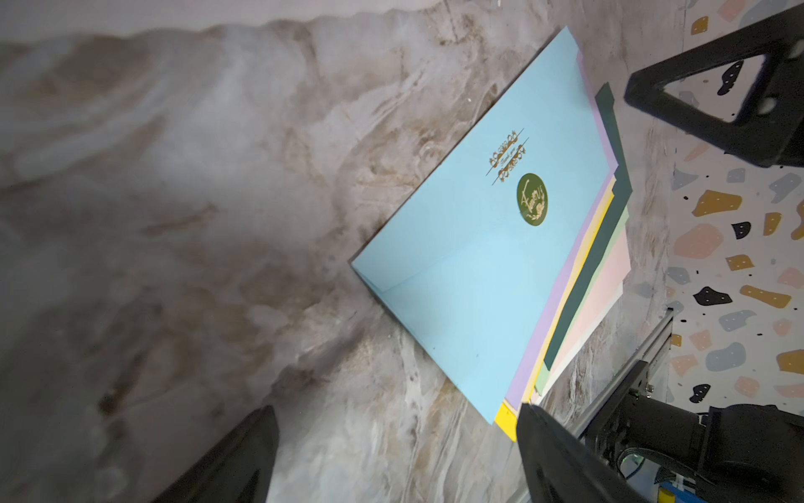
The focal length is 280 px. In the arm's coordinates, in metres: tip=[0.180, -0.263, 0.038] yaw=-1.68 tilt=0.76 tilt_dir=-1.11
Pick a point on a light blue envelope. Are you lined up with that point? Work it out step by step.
Light blue envelope: pixel (459, 264)
Where the gripper would land if lowered vertically: (356, 388)
Error right in the image ≈ 0.062 m
Error up in the image ≈ 0.044 m
Image right, in the arm's axes = (cos(yaw), sin(yaw)) = (cos(-1.68), sin(-1.68)) = (-0.109, -0.994)
Image up, in the arm's axes = (-sin(yaw), cos(yaw)) = (0.994, -0.109)
Move = error right × image right + error up × image up = 0.062 × (-0.109, -0.994) + 0.044 × (0.994, -0.109) = (0.037, -0.066) m
Goal = tip + move = (0.180, -0.263) + (0.037, -0.066) = (0.217, -0.329) m
Length of the move = √(0.037² + (-0.066)²) = 0.076 m
Lined up (within 0.02 m)? 0.076 ≥ 0.02, so no
